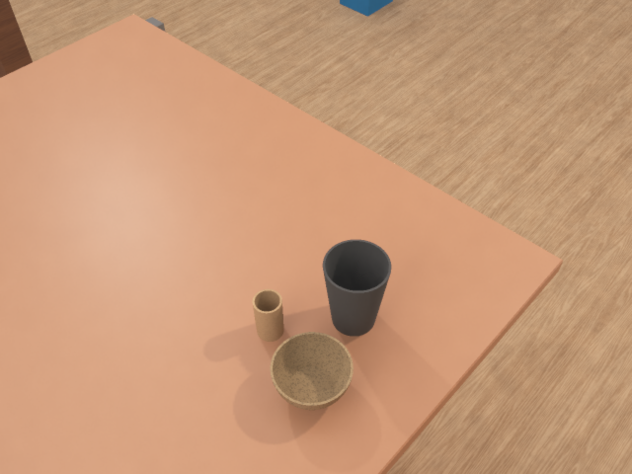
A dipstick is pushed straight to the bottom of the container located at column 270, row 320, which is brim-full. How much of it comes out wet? 0.059 m
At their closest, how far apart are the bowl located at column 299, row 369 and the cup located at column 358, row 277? 0.032 m
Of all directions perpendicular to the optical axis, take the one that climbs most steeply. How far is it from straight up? 49°
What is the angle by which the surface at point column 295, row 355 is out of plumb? 29°
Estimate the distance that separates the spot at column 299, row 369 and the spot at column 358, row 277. 0.144 m
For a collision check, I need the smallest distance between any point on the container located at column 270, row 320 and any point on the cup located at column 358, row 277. 0.057 m
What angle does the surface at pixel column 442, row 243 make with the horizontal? 0°
